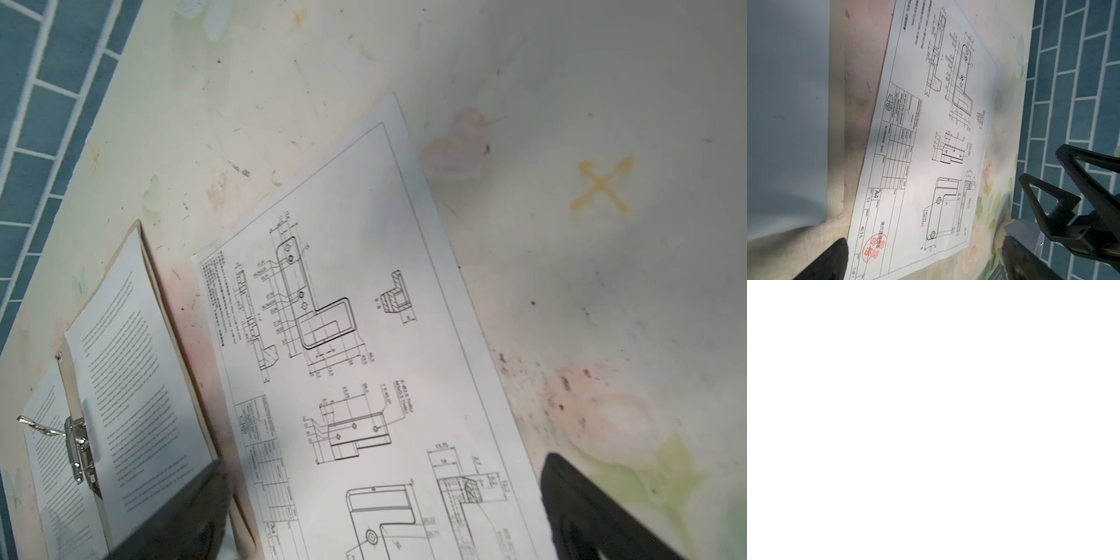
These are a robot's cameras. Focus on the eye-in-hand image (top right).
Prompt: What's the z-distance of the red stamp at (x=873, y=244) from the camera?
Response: Depth: 5.0 inches.

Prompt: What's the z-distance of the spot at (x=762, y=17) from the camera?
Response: Depth: 3.0 inches.

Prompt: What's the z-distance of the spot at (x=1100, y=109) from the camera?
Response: Depth: 15.1 inches.

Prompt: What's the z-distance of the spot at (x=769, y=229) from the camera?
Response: Depth: 3.0 inches.

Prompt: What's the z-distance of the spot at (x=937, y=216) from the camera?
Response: Depth: 7.5 inches.

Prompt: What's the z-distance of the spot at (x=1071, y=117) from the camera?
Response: Depth: 16.3 inches.

